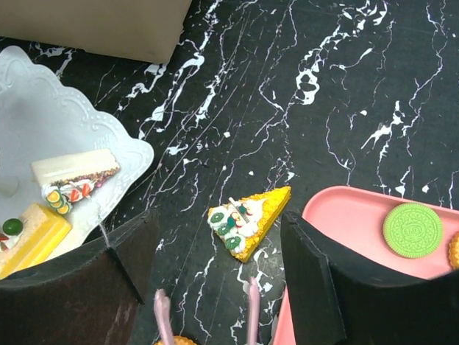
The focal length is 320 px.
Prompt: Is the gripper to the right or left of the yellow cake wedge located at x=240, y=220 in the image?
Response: Left

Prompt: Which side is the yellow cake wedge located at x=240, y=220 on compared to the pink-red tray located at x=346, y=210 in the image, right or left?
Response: Left

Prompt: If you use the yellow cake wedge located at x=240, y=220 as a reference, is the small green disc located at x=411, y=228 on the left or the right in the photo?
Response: Right

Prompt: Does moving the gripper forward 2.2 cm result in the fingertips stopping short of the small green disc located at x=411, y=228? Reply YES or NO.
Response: YES

